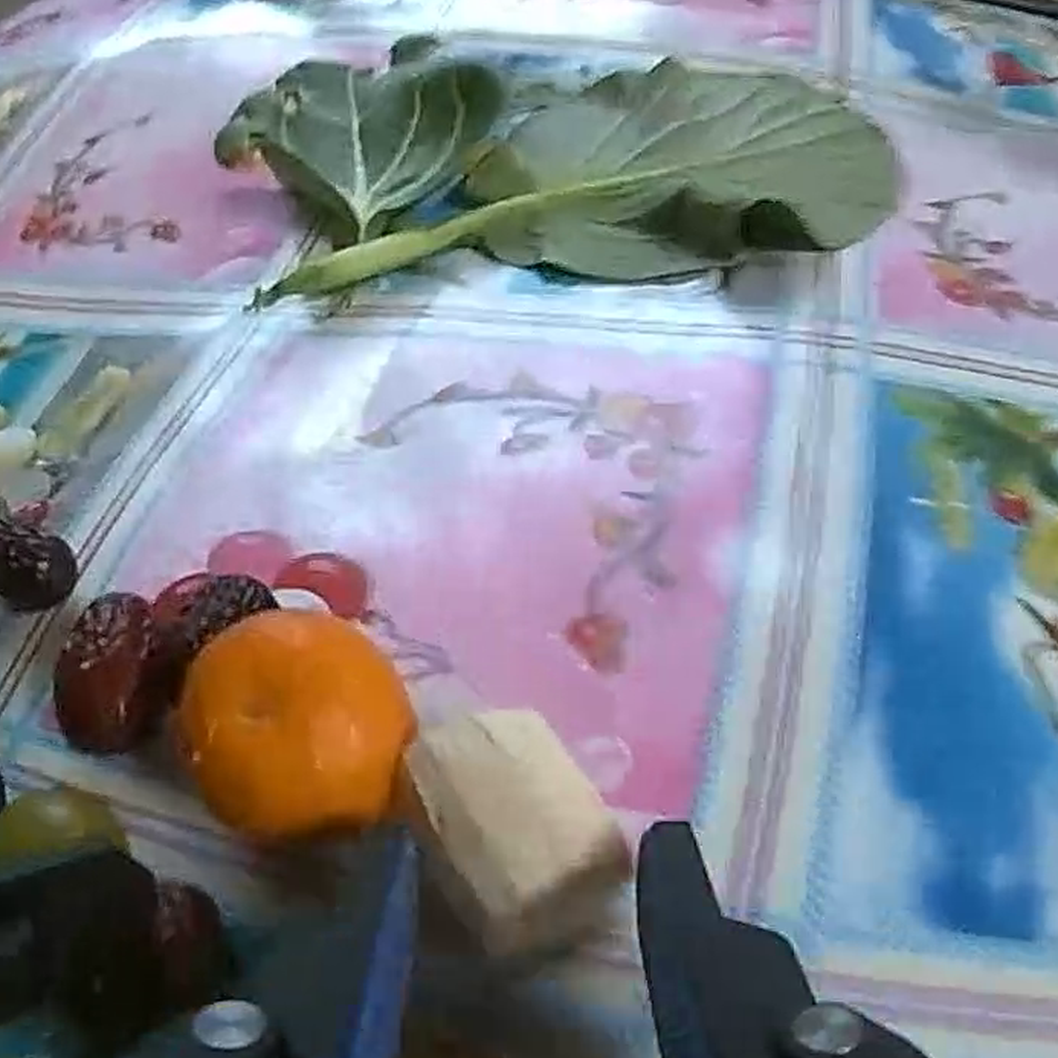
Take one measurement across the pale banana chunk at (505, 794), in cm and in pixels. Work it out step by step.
Physical size ~ 3.7 cm
Edges: (465, 703), (573, 947)
Size in the image = sqrt((573 - 465)**2 + (947 - 703)**2) = 267 px
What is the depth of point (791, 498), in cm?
17.5
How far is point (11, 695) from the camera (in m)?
0.175
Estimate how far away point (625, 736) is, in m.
0.150
